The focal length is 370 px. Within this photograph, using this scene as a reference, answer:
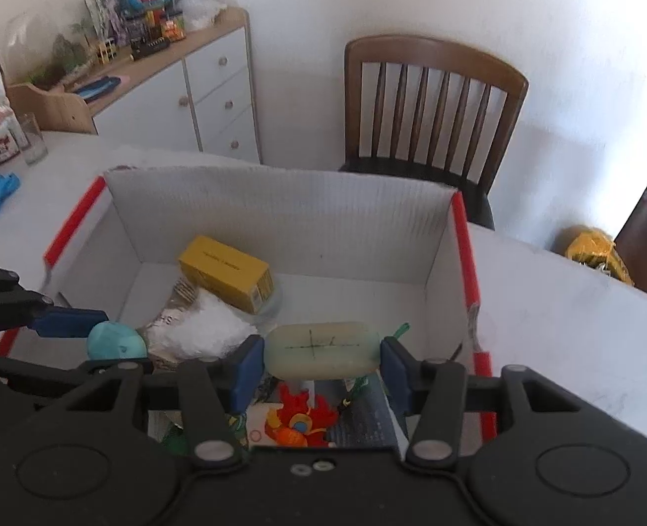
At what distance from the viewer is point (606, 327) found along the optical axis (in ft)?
0.94

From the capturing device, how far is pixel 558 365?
0.27 m

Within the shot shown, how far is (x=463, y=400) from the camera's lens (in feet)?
0.24

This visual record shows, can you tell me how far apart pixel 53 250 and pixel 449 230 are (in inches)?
10.95

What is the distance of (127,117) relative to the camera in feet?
2.02

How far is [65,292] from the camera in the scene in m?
0.22

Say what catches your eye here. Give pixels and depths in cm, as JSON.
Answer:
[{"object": "white bench", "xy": [580, 316], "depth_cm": 29.5}]

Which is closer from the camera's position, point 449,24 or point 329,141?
point 449,24

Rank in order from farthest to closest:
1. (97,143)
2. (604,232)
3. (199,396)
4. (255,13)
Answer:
1. (604,232)
2. (255,13)
3. (97,143)
4. (199,396)

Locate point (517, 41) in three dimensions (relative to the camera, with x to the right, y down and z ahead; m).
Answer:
(0.482, -0.547, 0.702)

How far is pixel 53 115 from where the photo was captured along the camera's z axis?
529 mm

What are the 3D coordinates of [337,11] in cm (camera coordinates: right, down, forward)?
(3.7, -66.1, 81.0)

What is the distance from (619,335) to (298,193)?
33.9 cm

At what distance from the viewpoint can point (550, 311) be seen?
0.30 meters

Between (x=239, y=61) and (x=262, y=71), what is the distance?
9.5 centimetres

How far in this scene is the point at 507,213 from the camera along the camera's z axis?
3.576 ft

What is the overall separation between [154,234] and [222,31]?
79.7 cm

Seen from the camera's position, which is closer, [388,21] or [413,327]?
[413,327]
